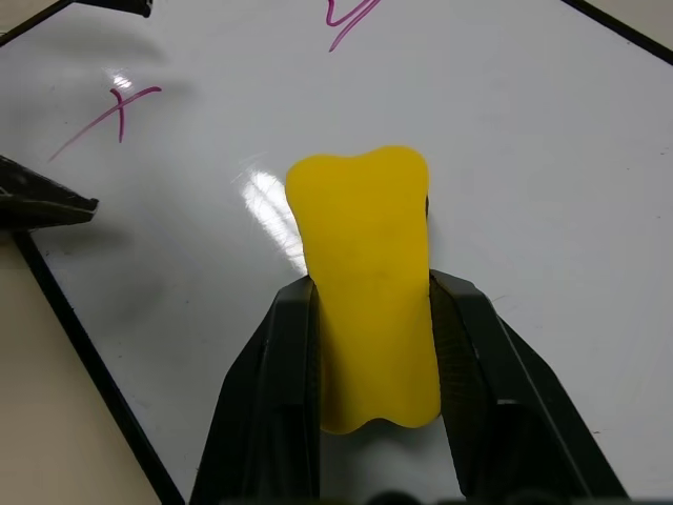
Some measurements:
The camera is separated from the surface at 341,303 by 9.3 centimeters.
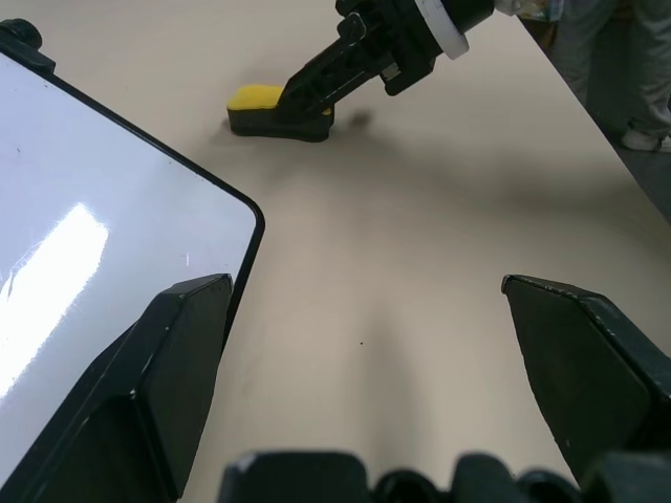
The camera is separated from the surface at 8,351 by 9.9 centimeters.
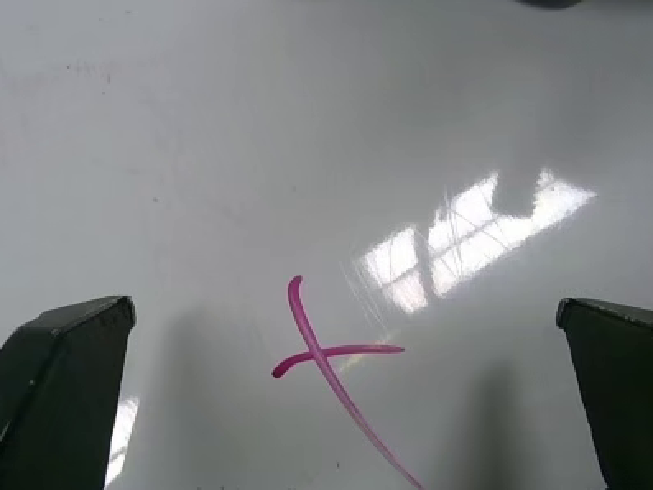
The camera is separated from the surface at 183,107 by 14.3 centimeters.
